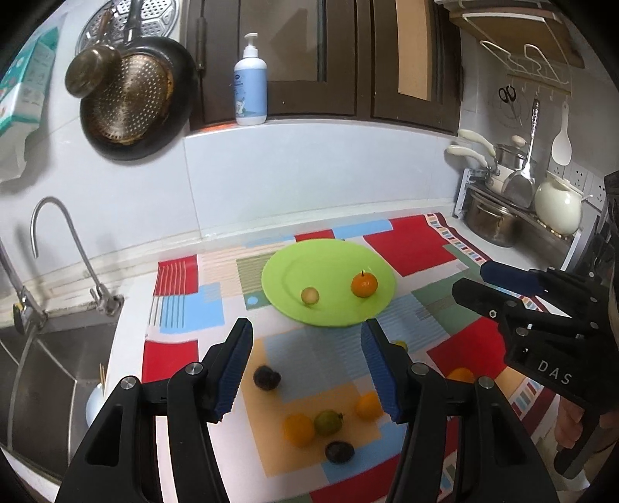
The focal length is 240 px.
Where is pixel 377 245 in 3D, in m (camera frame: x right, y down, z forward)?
(0.151, -0.037, 0.492)

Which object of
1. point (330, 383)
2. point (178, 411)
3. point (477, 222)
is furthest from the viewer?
point (477, 222)

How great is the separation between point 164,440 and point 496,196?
0.814m

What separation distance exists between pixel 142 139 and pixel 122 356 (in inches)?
13.20

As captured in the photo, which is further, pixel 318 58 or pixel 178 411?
pixel 318 58

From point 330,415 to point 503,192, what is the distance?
651 millimetres

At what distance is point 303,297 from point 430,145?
496 millimetres

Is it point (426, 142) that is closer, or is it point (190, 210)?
point (190, 210)

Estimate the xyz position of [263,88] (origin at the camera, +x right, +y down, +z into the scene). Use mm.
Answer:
(-76, -309, 335)

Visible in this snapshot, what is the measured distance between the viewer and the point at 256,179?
41.9 centimetres

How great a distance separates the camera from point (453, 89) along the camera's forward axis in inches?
18.68

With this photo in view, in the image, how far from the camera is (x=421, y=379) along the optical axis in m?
0.067

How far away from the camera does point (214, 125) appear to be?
37.7 cm

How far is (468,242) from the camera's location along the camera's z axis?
0.518m

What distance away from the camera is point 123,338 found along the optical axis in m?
0.281

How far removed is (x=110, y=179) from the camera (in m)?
0.303

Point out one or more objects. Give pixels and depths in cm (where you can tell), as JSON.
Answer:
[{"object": "green fruit", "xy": [328, 423], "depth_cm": 19.2}, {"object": "dark plum", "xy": [266, 377], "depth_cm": 23.5}, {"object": "tap", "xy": [73, 233]}, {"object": "soap bottle", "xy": [250, 85], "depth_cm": 31.6}, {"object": "rack", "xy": [462, 193], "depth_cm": 57.6}, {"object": "green plate", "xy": [294, 267], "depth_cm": 42.0}]

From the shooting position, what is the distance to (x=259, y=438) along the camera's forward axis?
193mm
